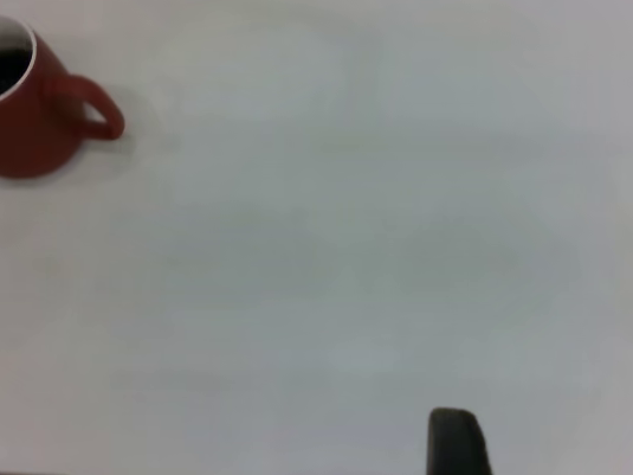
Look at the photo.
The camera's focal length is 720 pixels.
Q1. Work out how far pixel (392, 37) is from the camera's viewpoint. Use cm. Number only.
A1. 58.3

Q2. Work out how far pixel (330, 198) is from the camera's viewpoint. Use cm. Number only.
A2. 52.6

Q3. Work out how far pixel (14, 126) is from the camera's viewpoint. Use cm. Number only.
A3. 47.7

Q4. Work out how far pixel (317, 399) is from the camera's viewpoint. Use cm. Number only.
A4. 46.5

Q5. Work out how far pixel (318, 373) is from the camera's viewpoint. Use cm. Number only.
A5. 47.2

Q6. Work out how far pixel (515, 42) is from the camera's viewpoint. Use cm. Number only.
A6. 57.7

Q7. How far back from the lens is pixel (288, 213)? Use cm. Number only.
A7. 52.2

